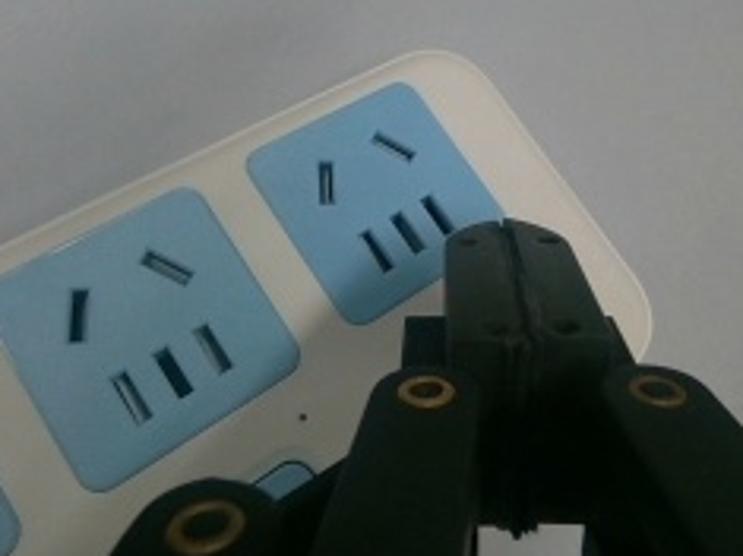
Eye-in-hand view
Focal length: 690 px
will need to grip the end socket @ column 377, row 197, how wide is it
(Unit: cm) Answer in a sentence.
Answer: That'd be about 3.4 cm.
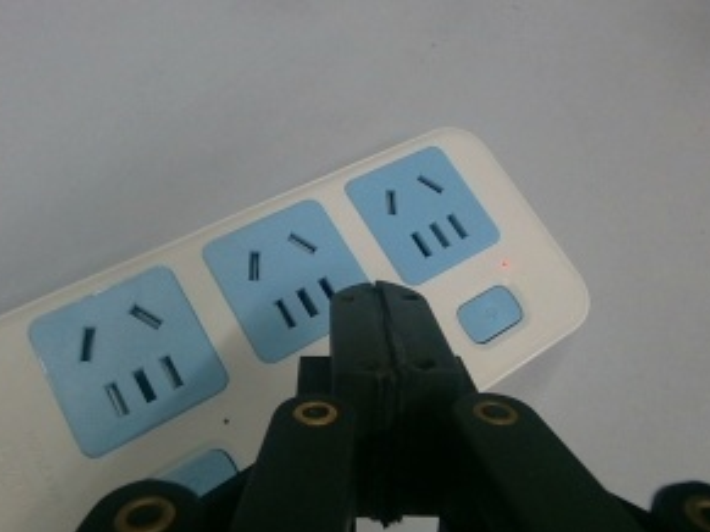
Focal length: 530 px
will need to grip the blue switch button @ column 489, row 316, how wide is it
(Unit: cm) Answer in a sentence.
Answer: That'd be about 1.1 cm.
